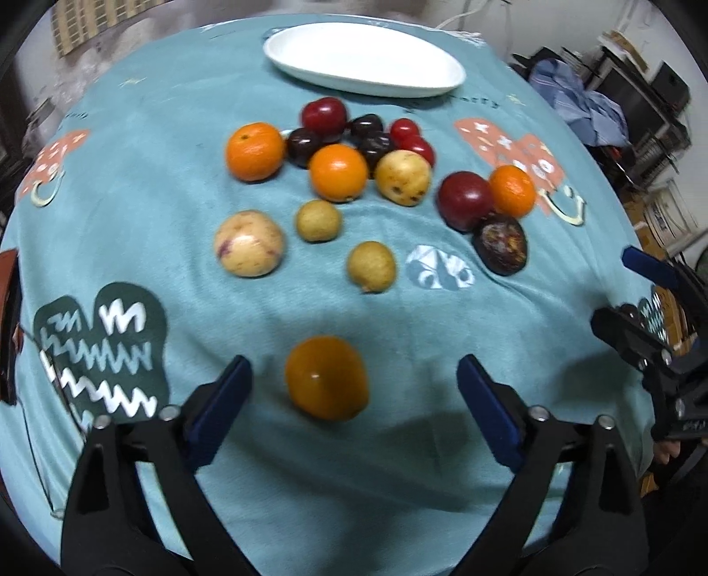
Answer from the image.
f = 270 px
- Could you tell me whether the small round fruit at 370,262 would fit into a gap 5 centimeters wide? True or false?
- true
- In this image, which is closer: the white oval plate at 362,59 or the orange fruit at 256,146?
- It looks like the orange fruit is nearer.
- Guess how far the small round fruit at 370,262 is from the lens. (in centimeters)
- I'd estimate 14.5 centimeters.
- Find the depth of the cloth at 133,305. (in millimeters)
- 119 millimeters, roughly.
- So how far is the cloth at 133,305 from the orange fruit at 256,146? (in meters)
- Just about 0.127 meters.
